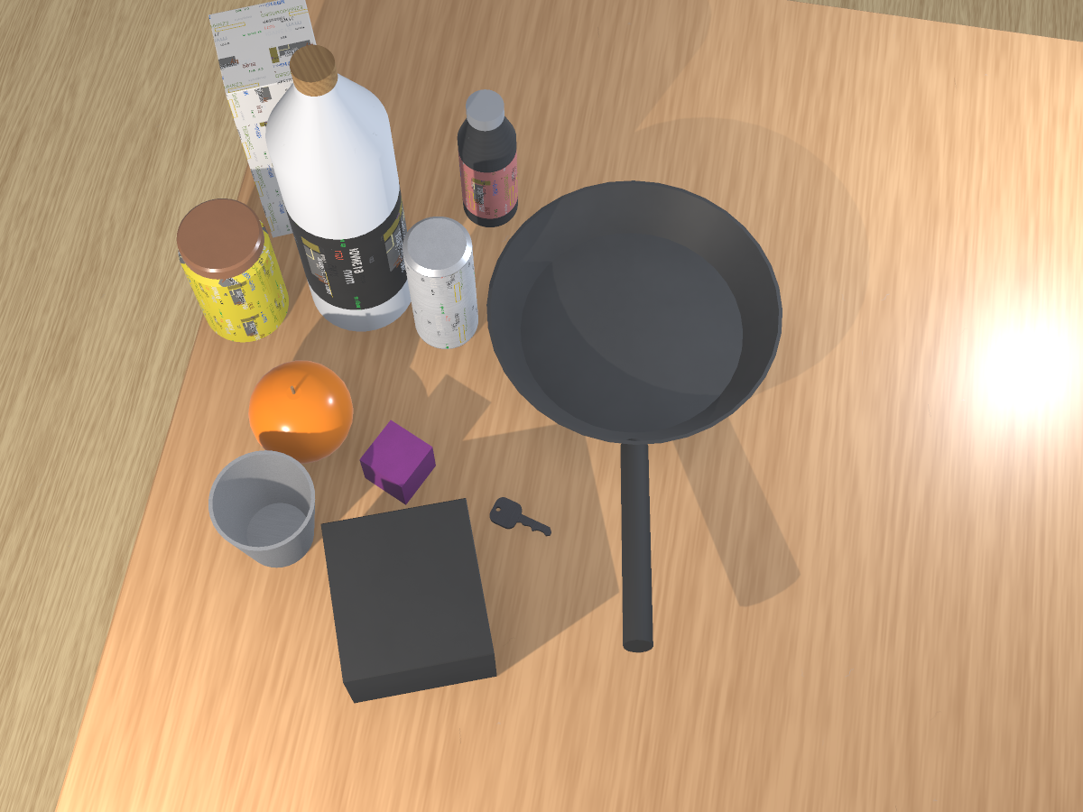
Would a 10 centimeters slot accommodate the block near [398, 462] widthwise? True or false?
true
Determine whether the bottle near [340, 192] or the pan near [634, 334] is closer to the camera.
bottle
